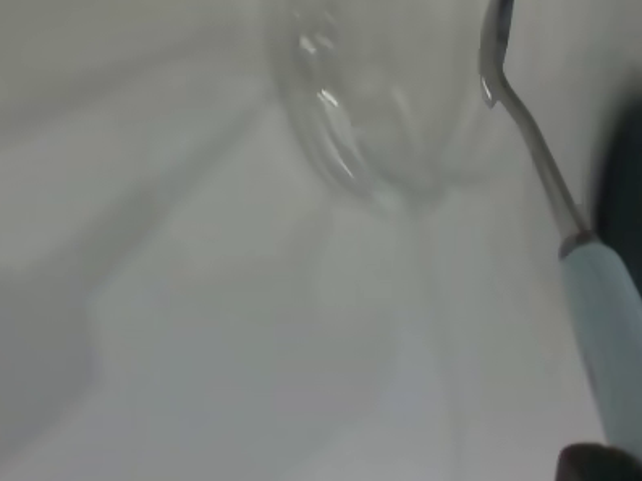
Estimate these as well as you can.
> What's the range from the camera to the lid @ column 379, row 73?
0.247 meters
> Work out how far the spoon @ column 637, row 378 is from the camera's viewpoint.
0.120 meters
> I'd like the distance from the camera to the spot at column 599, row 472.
0.115 meters
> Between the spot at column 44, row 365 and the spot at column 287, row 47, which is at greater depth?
the spot at column 287, row 47
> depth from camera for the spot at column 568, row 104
0.338 meters
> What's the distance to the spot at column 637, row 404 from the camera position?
0.118 meters
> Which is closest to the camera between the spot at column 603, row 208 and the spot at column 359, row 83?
the spot at column 359, row 83
